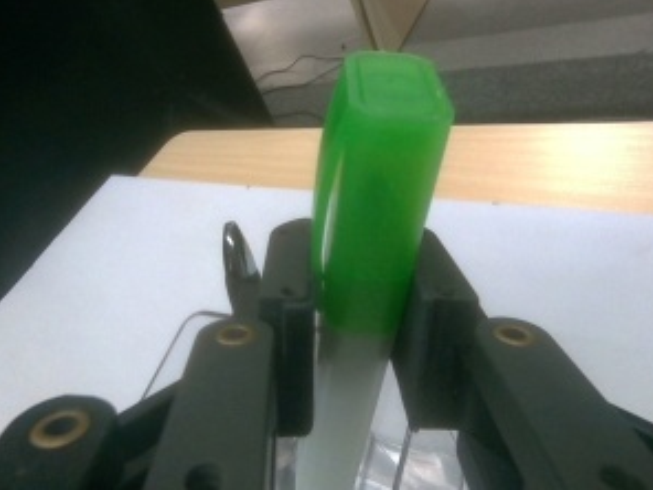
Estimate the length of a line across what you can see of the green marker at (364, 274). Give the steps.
Real size ≈ 1.7 cm
Opposite edges: (315, 261), (409, 286)
Apparent size = sqrt((409 - 315)^2 + (286 - 261)^2) = 97 px
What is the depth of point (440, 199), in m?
0.308
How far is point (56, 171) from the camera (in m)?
1.193
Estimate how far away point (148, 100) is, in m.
1.378
